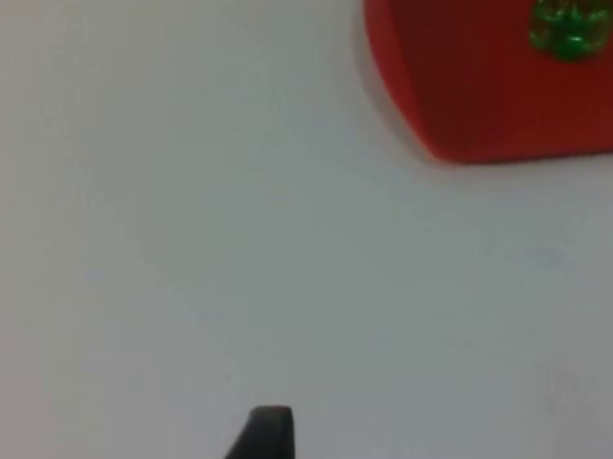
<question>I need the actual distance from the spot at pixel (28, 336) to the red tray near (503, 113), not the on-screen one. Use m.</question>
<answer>0.351 meters</answer>
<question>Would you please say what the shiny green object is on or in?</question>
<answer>The red tray-like object.</answer>
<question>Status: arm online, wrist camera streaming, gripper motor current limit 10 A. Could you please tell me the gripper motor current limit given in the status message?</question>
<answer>10 A</answer>
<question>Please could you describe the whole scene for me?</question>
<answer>The blurry view is mostly a plain, pale grey-white surface. A red, tray-like object enters at the upper right, with a shiny, translucent green item on it that is cut off by the top edge. A small dark shape, probably a gripper tip, shows at the bottom edge.</answer>
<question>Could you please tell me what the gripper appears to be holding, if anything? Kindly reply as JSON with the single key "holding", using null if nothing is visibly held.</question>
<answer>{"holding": null}</answer>
